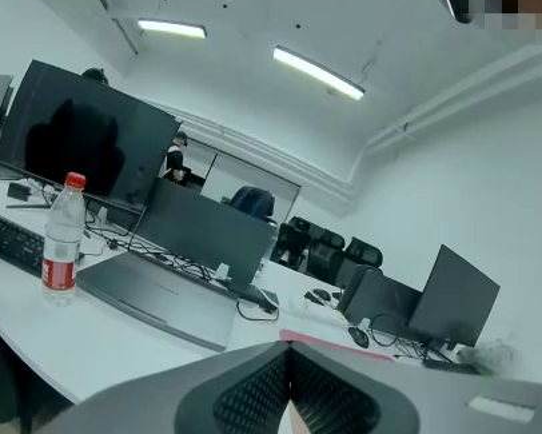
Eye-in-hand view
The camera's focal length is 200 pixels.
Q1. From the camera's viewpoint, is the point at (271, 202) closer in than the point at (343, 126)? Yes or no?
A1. Yes

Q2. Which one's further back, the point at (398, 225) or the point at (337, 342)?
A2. point at (398, 225)

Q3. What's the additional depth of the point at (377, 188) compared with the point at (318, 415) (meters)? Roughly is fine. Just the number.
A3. 3.0

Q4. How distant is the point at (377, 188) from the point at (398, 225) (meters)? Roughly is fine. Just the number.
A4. 1.1

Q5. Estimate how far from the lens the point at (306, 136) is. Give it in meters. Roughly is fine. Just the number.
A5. 3.5

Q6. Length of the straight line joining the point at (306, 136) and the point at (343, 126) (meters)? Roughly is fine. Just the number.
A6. 0.7

